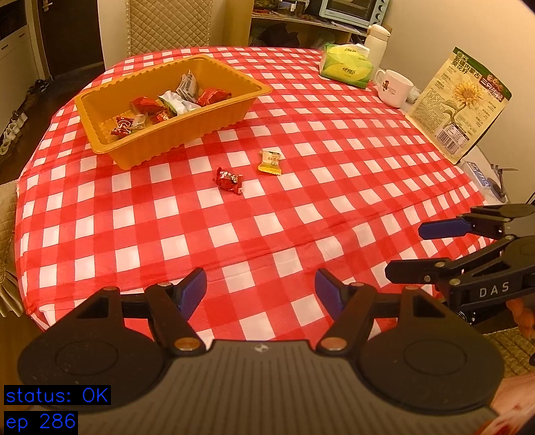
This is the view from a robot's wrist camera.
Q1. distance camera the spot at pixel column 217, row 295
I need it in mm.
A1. ~234 millimeters

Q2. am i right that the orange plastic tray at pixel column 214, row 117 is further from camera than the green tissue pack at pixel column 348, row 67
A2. nope

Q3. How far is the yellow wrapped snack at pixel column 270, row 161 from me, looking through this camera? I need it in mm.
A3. ~340 millimeters

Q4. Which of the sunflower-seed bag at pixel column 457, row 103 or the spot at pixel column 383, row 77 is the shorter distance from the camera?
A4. the sunflower-seed bag at pixel column 457, row 103

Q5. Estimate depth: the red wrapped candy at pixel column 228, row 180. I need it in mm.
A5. ~303 millimeters

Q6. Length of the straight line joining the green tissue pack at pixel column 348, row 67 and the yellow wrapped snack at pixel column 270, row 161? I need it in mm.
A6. ~432 millimeters

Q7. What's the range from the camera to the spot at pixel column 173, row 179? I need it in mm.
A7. ~312 millimeters

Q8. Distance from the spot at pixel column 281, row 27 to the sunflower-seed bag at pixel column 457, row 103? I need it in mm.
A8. ~1207 millimeters

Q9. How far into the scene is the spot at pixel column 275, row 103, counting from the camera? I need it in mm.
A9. ~461 millimeters

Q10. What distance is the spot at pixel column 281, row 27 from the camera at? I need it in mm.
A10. ~1204 millimeters

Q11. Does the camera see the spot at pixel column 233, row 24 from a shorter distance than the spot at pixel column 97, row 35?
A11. yep

